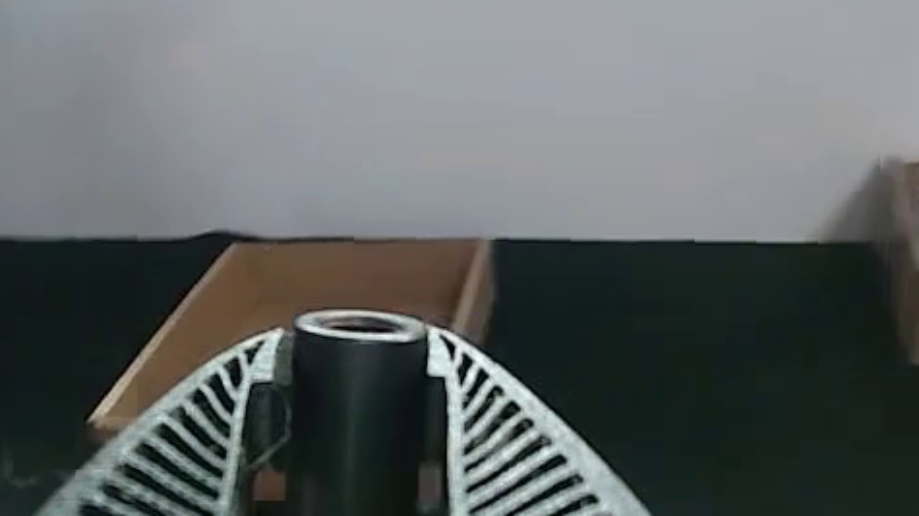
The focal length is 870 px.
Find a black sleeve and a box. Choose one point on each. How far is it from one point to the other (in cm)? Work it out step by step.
Black sleeve: at (351, 435), depth: about 11.9 cm
Box: at (329, 286), depth: about 49.3 cm
Difference across the image: about 3.7 cm
Depth difference = 49.3 - 11.9 = 37.4 cm
Distance = sqrt(difference across the image^2 + depth difference^2) = sqrt(3.7^2 + 37.4^2) = 37.6 cm
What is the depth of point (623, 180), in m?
0.50
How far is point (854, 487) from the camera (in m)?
0.33
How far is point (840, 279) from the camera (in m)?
0.45
